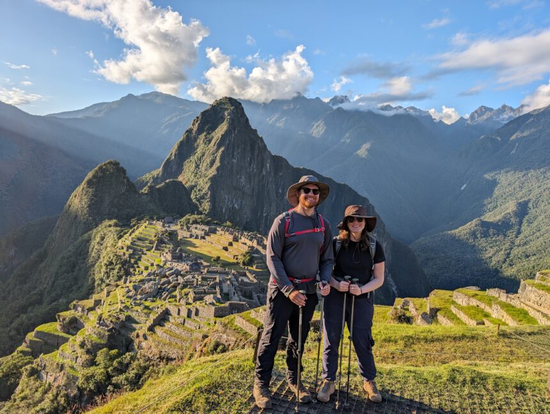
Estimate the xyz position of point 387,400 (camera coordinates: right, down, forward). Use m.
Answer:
(2.00, 3.44, 5.58)

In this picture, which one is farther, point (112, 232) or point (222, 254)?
point (112, 232)

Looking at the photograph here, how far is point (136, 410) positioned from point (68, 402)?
1419cm

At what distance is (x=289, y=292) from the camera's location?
486cm

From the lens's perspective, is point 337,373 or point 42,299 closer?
point 337,373

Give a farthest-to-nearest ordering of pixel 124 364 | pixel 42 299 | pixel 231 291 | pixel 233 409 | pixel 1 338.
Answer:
pixel 42 299 → pixel 1 338 → pixel 231 291 → pixel 124 364 → pixel 233 409

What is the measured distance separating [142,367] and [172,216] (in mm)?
67172

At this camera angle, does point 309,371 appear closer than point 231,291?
Yes

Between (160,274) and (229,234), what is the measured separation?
91.3ft

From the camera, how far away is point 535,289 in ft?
67.8

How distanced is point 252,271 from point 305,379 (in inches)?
1331

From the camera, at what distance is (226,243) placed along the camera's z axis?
173 feet

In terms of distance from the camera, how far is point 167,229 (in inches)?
2341

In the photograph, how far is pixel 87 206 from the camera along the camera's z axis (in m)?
79.7

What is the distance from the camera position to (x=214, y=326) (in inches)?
639

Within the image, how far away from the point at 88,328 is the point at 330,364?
22386 millimetres

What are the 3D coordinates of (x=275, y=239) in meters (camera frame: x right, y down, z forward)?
(0.01, 0.52, 5.00)

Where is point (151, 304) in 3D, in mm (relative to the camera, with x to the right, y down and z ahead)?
(-8976, 7111, 22938)

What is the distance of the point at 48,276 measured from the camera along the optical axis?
214 feet

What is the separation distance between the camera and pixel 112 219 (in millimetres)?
76312

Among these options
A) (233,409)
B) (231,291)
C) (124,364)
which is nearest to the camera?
(233,409)

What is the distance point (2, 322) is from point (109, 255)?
2013 centimetres

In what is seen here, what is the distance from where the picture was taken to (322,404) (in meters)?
5.29
